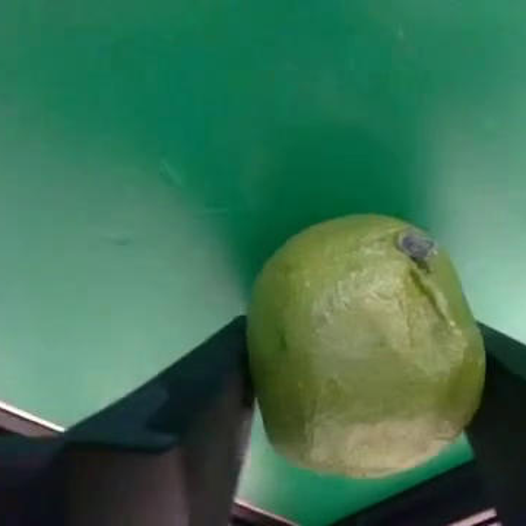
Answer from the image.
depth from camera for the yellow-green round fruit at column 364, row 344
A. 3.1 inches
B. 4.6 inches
A
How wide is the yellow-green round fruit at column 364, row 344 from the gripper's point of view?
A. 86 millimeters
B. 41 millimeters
B
